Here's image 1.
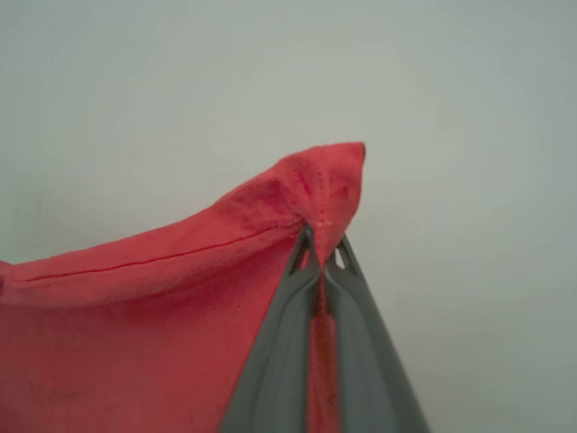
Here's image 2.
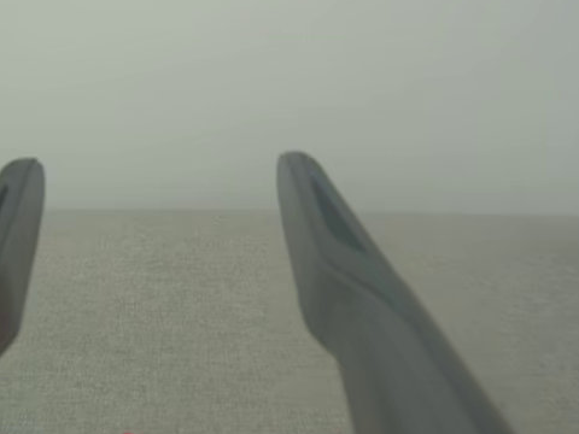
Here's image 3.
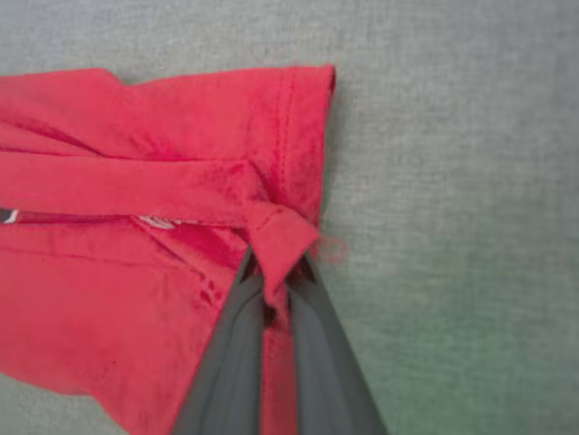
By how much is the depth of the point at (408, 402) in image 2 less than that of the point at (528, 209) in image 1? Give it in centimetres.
14.5
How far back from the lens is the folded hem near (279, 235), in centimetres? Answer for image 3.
8.4
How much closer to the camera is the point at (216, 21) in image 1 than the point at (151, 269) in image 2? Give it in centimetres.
18.1
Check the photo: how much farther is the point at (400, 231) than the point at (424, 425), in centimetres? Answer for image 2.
46.0
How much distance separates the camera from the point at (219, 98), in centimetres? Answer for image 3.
11.4
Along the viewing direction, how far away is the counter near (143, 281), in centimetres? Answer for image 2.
40.7
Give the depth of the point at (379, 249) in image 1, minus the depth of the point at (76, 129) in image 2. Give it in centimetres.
-36.6
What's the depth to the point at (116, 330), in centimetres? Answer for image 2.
36.1
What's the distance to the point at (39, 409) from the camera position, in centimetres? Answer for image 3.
13.9
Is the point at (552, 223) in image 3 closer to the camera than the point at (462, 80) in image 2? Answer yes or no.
Yes.
